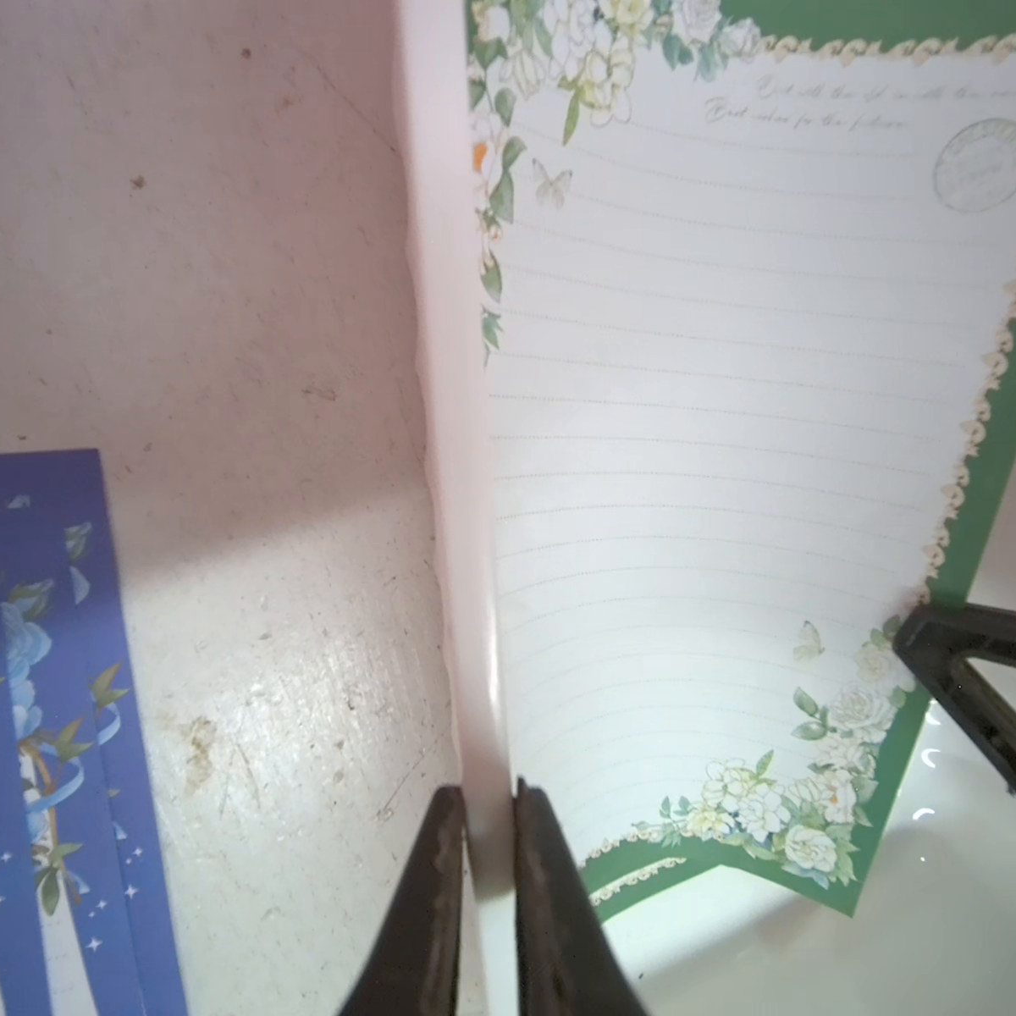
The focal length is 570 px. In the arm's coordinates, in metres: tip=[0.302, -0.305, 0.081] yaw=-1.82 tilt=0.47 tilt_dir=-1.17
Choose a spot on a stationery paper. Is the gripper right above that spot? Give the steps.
Stationery paper: pixel (49, 484)
Where the gripper would land: (392, 650)
Offset right in the picture ≈ -0.072 m
Offset up in the picture ≈ 0.049 m
Picture right, in the arm's axes = (cos(yaw), sin(yaw)) = (cos(-1.82), sin(-1.82)) = (-0.247, -0.969)
Picture up, in the arm's axes = (-sin(yaw), cos(yaw)) = (0.969, -0.247)
Move = offset right × picture right + offset up × picture up = -0.072 × (-0.247, -0.969) + 0.049 × (0.969, -0.247) = (0.065, 0.058) m
Target = tip + move = (0.302, -0.305) + (0.065, 0.058) = (0.367, -0.247) m
Length of the move = √(0.065² + 0.058²) = 0.087 m
Lined up (within 0.02 m)? 0.087 ≥ 0.02, so no
